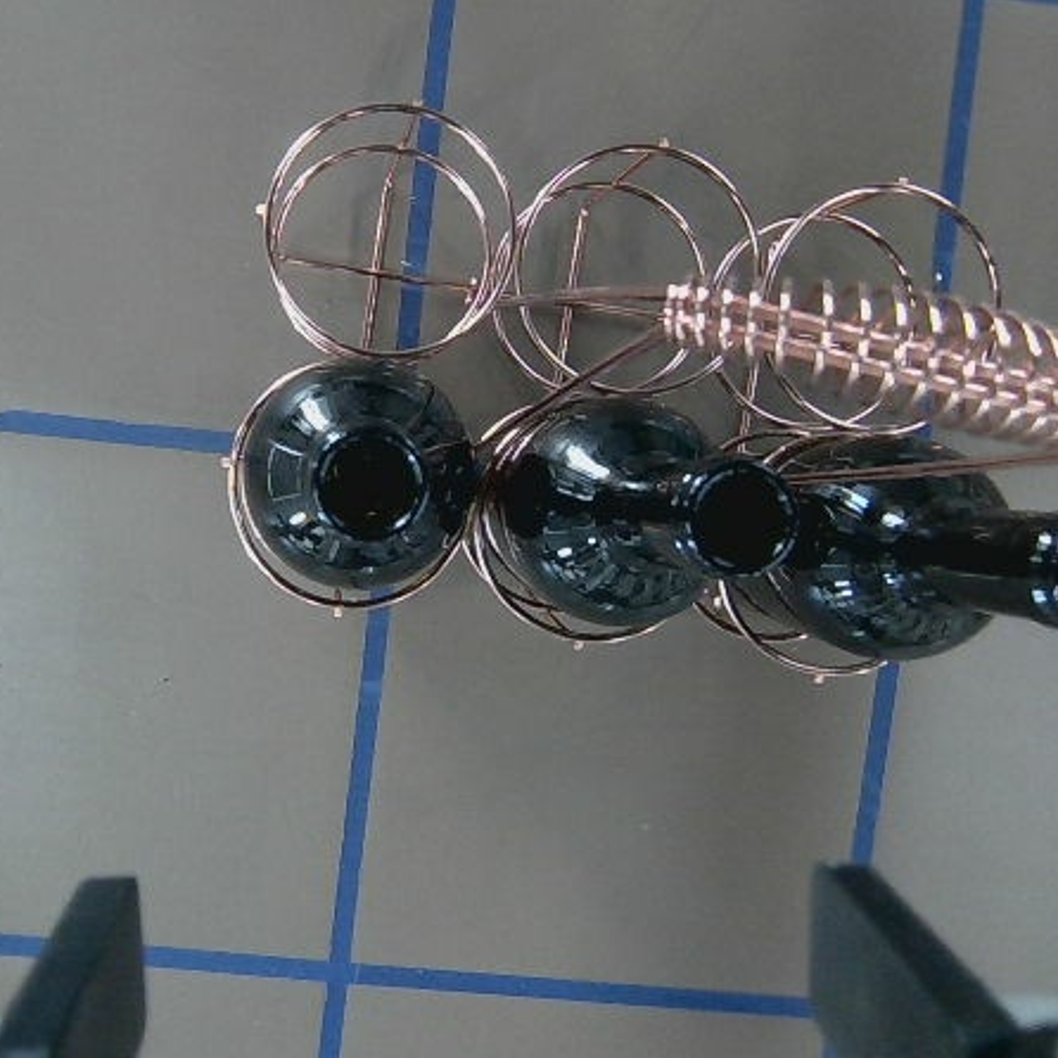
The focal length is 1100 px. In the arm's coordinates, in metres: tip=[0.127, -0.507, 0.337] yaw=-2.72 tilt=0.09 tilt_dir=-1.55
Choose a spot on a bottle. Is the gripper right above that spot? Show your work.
Bottle: pixel (615, 506)
Going straight down, the gripper lands at: (392, 607)
Gap right in the picture ≈ 0.055 m
Gap up in the picture ≈ 0.052 m
Picture right, in the arm's axes = (cos(yaw), sin(yaw)) = (cos(-2.72), sin(-2.72)) = (-0.912, -0.409)
Picture up, in the arm's axes = (-sin(yaw), cos(yaw)) = (0.409, -0.912)
Move = gap right × picture right + gap up × picture up = 0.055 × (-0.912, -0.409) + 0.052 × (0.409, -0.912) = (-0.029, -0.070) m
New position = tip + move = (0.127, -0.507) + (-0.029, -0.070) = (0.098, -0.577) m
Distance to move = √((-0.029)² + (-0.070)²) = 0.076 m
Lined up (within 0.02 m)? 0.076 ≥ 0.02, so no
